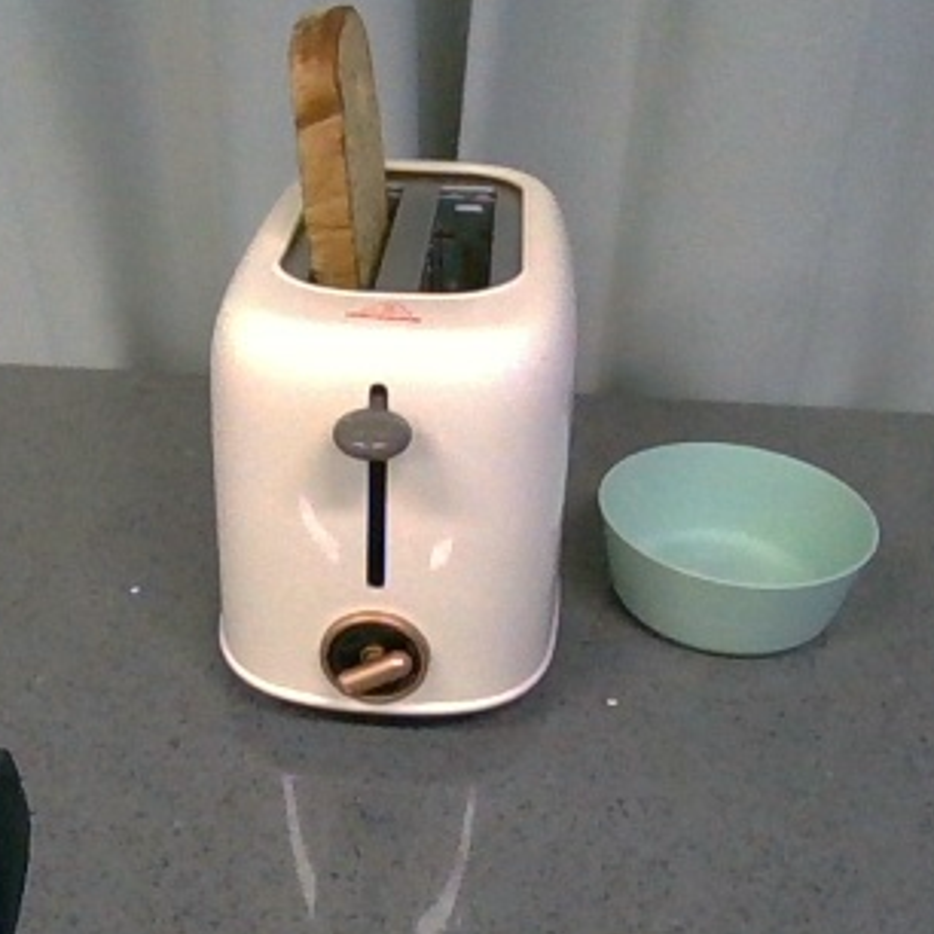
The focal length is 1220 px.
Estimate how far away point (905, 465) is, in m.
0.678
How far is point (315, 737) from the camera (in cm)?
46.2
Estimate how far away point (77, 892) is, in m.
0.396
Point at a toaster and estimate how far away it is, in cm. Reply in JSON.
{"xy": [389, 419], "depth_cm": 37.2}
